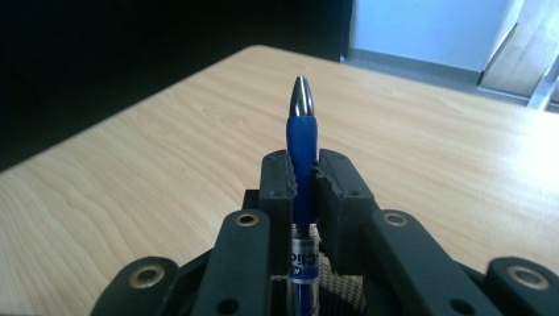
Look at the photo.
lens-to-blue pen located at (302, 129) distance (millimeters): 98
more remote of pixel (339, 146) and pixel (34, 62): pixel (34, 62)
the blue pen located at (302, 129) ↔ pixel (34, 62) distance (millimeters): 1024
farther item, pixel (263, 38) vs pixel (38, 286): pixel (263, 38)
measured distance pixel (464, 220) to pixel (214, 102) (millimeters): 322
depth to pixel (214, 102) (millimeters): 401
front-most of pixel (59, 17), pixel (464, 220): pixel (464, 220)
